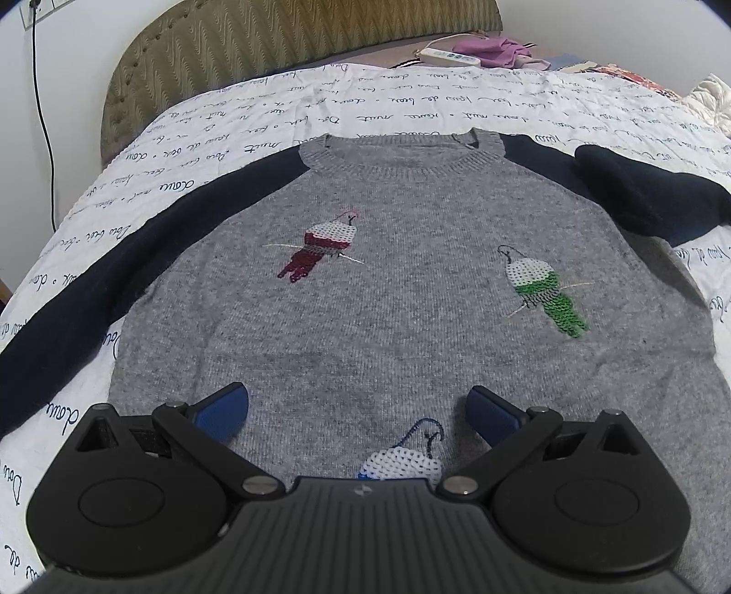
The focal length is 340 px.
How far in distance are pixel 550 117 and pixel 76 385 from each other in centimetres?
61.6

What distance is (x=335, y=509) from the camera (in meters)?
0.054

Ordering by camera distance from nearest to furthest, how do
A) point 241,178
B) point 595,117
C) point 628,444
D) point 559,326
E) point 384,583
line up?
1. point 384,583
2. point 628,444
3. point 559,326
4. point 241,178
5. point 595,117

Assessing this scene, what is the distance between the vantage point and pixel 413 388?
16.0cm

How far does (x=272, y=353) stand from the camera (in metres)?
0.175

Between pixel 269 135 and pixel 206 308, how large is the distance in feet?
0.950

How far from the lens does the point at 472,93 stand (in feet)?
1.422

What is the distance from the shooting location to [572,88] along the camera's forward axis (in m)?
0.472

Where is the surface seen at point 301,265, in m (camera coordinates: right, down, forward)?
(-0.040, -0.028, 0.224)

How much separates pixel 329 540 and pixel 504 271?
0.196m

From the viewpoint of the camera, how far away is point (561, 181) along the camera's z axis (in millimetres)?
265

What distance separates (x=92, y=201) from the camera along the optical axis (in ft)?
1.152

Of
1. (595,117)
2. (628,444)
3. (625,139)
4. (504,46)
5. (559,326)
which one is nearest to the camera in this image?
(628,444)

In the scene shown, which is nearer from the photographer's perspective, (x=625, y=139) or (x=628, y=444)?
(x=628, y=444)

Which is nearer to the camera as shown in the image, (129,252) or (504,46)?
(129,252)

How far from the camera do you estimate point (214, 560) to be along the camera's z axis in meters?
0.038

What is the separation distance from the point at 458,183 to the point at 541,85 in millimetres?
445

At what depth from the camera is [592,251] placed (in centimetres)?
21.0

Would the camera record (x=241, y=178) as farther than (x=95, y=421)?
Yes

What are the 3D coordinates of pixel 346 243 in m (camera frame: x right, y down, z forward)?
(-0.010, -0.044, 0.235)

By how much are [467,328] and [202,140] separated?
0.462 meters

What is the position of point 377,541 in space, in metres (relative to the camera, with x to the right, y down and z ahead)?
(0.003, 0.038, 0.046)

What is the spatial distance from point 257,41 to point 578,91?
0.854 m
